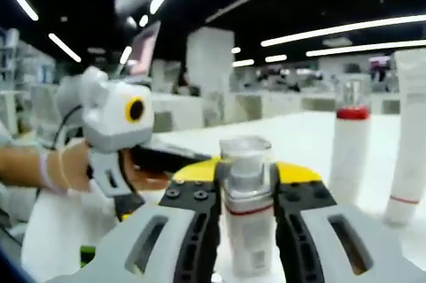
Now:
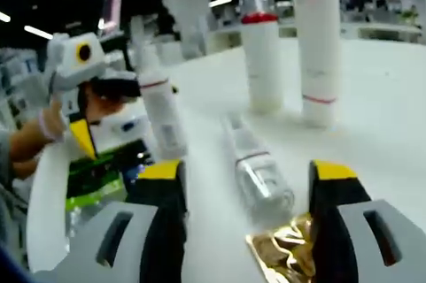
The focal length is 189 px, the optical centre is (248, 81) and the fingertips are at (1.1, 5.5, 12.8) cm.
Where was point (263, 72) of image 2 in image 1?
[352, 174]
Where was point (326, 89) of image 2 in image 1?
[418, 190]
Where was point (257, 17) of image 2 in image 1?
[357, 113]
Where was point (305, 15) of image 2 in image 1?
[413, 114]
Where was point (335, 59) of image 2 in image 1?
out of view
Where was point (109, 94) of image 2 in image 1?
[149, 165]
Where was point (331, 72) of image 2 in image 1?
[424, 173]
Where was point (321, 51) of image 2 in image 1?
[419, 151]
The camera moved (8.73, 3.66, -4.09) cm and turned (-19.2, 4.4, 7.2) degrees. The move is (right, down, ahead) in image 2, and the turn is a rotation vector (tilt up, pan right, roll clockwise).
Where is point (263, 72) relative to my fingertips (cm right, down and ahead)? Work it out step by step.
In image 1: (352, 174)
Lens distortion: too large to triangulate
Depth by eye ≈ 23.2 cm
Right of the camera = (x − centre x) × depth ÷ focal length = (263 − 248) × 23.2 ÷ 189 = 1.8 cm
Down from the camera = (y − centre y) × depth ÷ focal length = (72 − 81) × 23.2 ÷ 189 = -1.1 cm
From the fingertips = (right, down, depth) − fingertips = (1.8, -1.1, 23.2) − (1.1, 5.5, 12.8) = (0.7, -6.6, 10.4) cm
If I closed now, would that point be between the fingertips? no
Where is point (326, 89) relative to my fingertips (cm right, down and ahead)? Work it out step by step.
In image 1: (418, 190)
Lens distortion: too large to triangulate
Depth by eye ≈ 18.1 cm
Right of the camera ≈ 8.0 cm
Down from the camera ≈ 0.9 cm
From the fingertips = (right, down, depth) − fingertips = (8.0, 0.9, 18.1) − (1.1, 5.5, 12.8) = (6.9, -4.6, 5.3) cm
If I closed now, would that point be between the fingertips? no
